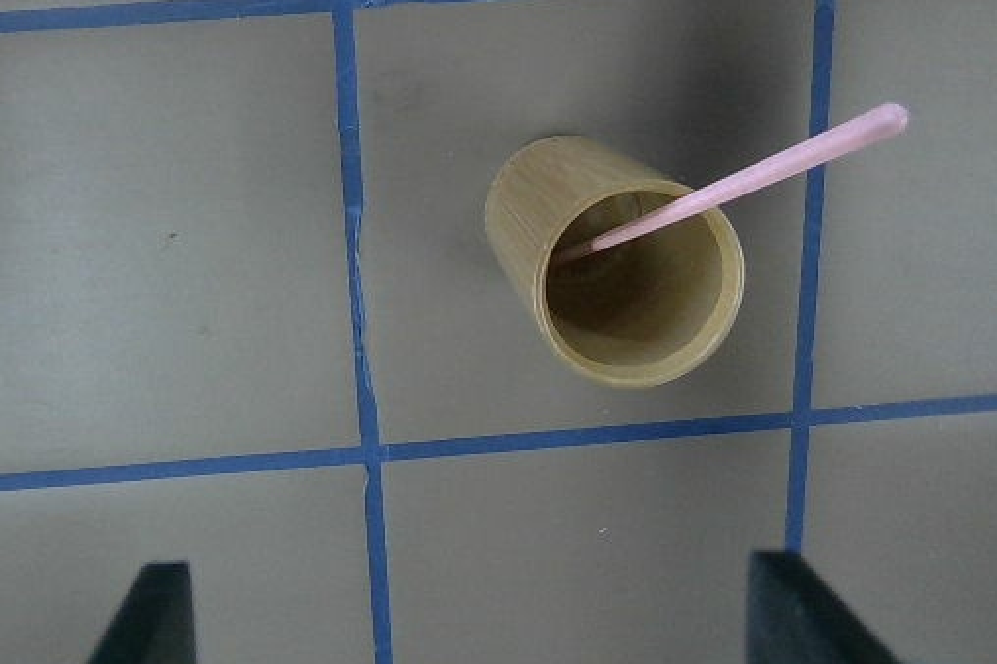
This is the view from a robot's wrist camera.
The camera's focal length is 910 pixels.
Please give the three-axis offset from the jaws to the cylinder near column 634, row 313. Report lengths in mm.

Right by 94 mm; up by 5 mm; forward by 251 mm

